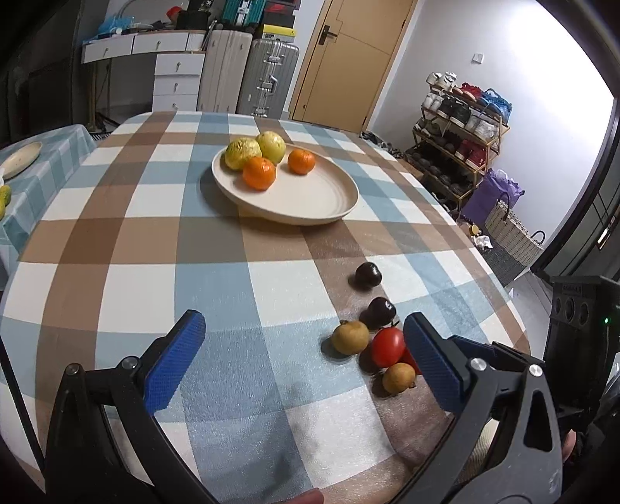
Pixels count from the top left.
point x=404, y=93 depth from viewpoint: 215 centimetres
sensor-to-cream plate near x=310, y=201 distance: 34 centimetres
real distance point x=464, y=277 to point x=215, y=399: 39 centimetres
